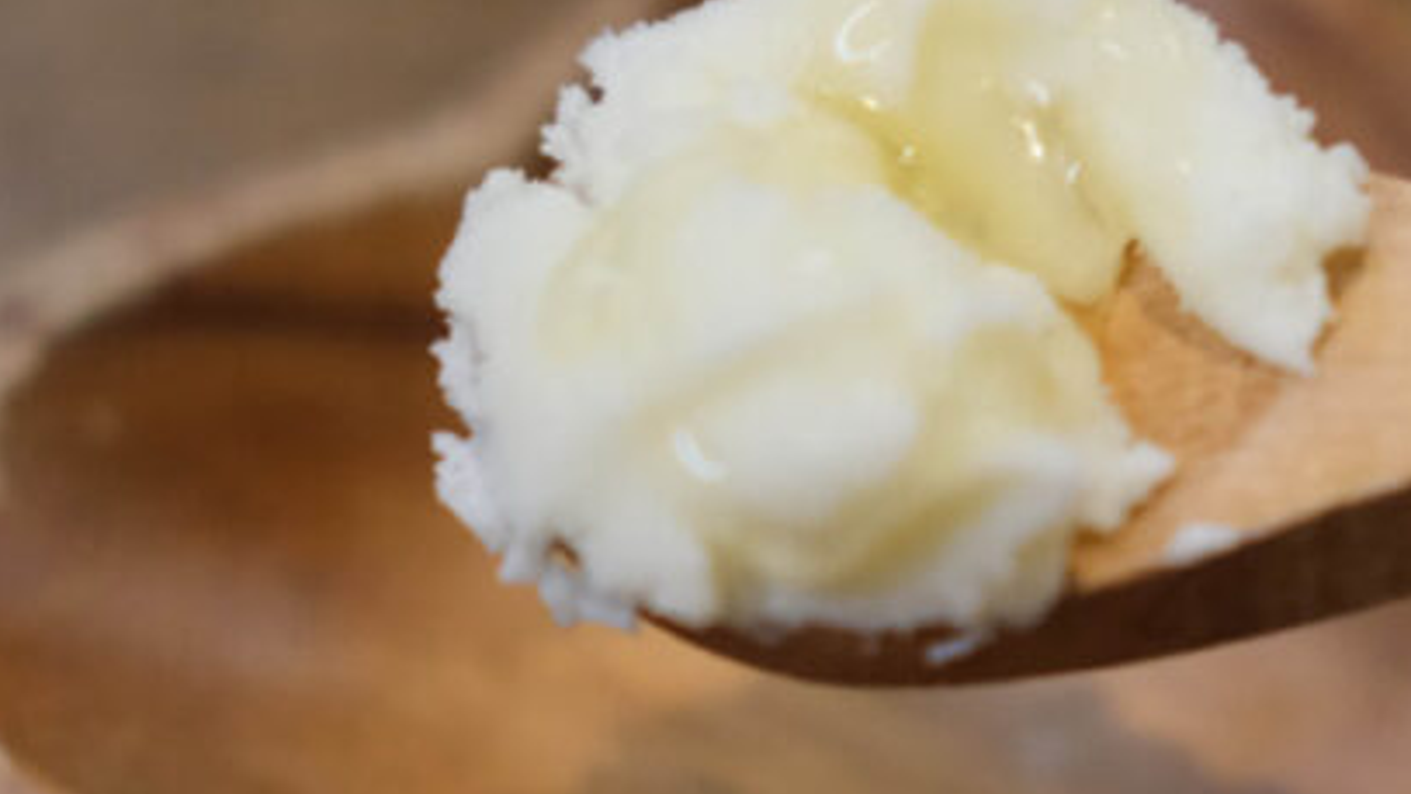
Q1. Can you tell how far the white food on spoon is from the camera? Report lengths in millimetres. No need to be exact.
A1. Roughly 141 millimetres.

